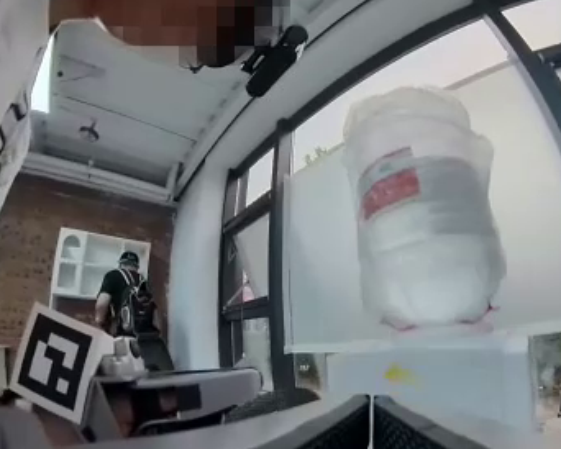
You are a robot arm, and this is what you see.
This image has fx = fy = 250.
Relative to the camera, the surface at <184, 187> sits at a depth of 3.44 metres.
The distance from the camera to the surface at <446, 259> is 0.29 metres.
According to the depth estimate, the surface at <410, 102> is 0.40 metres from the camera.
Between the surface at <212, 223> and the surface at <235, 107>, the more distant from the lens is the surface at <212, 223>.
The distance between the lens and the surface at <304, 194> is 1.75 metres.
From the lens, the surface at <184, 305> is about 2.48 metres away.
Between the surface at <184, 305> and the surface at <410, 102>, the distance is 2.59 metres.
